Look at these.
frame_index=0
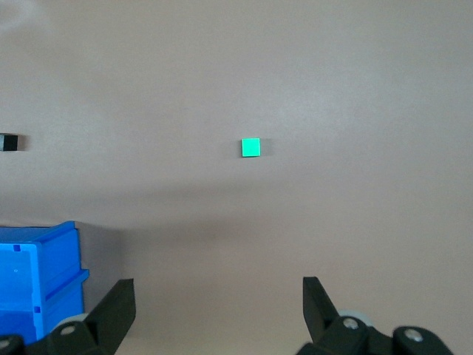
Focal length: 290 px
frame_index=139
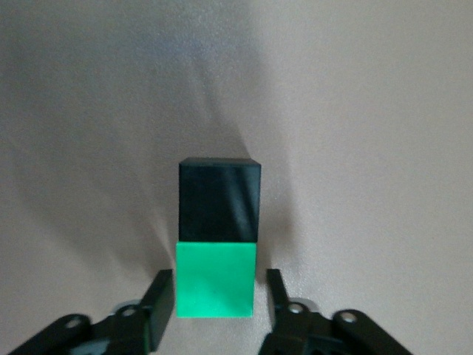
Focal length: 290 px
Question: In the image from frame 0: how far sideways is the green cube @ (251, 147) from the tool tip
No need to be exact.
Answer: Right 0.04 meters.

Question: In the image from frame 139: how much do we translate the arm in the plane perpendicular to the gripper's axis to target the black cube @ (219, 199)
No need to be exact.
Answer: Right 0.00 meters, up 0.06 meters.

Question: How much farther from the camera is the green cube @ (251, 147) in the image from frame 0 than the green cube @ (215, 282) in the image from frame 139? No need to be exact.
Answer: 0.45 meters.

